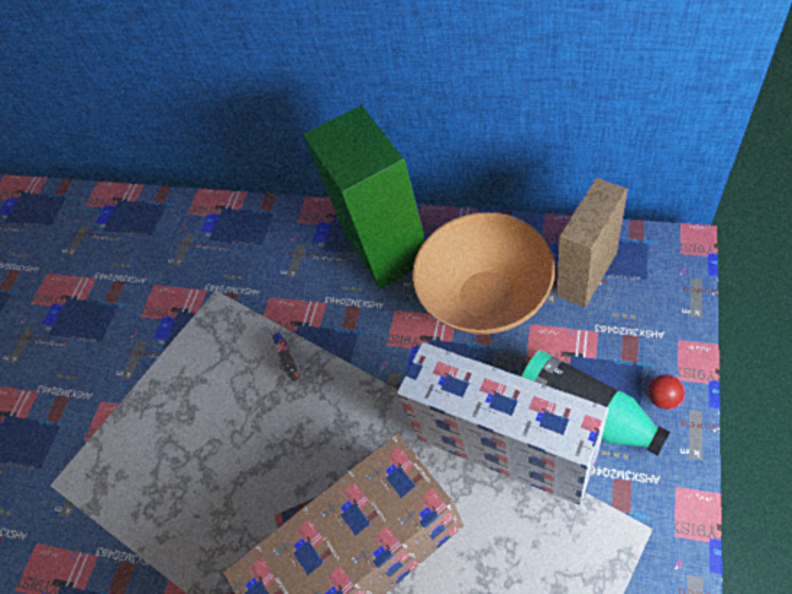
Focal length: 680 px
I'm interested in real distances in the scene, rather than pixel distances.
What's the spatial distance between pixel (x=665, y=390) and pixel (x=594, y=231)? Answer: 0.192 m.
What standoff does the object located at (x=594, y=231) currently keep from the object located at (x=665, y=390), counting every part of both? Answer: 0.126 m.
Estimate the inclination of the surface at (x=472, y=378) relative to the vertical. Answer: 90°.
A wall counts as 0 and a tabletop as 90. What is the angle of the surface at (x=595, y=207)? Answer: 90°.
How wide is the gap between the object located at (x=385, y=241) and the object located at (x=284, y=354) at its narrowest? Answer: 0.140 m.
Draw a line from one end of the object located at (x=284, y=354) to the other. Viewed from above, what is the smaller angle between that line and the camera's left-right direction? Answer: 67°.
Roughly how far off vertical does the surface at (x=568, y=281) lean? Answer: 0°.
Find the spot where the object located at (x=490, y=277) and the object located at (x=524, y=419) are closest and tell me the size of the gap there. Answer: 0.063 m.
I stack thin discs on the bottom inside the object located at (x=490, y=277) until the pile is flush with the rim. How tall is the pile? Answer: 0.060 m.
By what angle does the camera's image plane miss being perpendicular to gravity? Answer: 32°.
